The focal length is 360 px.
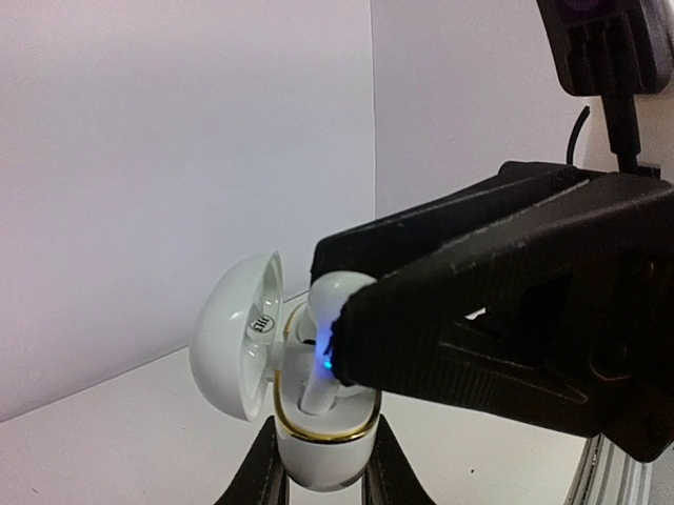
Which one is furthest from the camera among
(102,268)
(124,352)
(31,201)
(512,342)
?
(124,352)

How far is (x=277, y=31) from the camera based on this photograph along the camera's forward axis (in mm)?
687

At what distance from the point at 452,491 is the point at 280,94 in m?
0.798

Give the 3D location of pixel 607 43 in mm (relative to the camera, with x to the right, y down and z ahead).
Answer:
(77, -56, 66)

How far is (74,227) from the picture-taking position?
499 millimetres

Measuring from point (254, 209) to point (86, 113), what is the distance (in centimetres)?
41.0

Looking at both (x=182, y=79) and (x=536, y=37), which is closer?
(x=182, y=79)

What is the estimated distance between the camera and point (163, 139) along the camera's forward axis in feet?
1.908

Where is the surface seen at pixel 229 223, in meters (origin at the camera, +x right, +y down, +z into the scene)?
(-0.206, -0.048, 0.732)

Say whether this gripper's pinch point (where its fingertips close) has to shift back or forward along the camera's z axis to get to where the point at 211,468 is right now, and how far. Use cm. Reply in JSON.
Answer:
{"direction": "forward", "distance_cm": 31.3}

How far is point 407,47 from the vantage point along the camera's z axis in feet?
2.817

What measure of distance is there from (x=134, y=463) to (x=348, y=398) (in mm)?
514

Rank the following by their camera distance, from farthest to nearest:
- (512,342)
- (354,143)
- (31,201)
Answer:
(354,143) > (31,201) > (512,342)

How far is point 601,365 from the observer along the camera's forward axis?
64mm

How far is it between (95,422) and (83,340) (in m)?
0.161

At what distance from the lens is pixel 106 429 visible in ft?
1.463

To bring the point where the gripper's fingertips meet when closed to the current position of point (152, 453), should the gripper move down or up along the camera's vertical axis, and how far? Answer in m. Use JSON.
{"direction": "down", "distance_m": 0.250}

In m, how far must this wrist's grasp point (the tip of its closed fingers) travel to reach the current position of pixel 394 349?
0.055

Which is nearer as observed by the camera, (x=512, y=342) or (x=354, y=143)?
(x=512, y=342)

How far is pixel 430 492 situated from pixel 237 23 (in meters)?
0.862

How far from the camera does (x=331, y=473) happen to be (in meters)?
0.064

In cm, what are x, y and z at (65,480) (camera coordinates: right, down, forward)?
(-37.4, 33.5, 33.8)

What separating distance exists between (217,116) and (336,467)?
2.269 feet

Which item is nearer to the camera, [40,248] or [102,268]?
[40,248]

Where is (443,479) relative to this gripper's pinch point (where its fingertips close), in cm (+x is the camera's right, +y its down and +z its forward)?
(15.2, 25.0, 28.7)

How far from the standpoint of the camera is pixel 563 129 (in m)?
0.664

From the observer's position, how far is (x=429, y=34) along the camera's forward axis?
804 millimetres
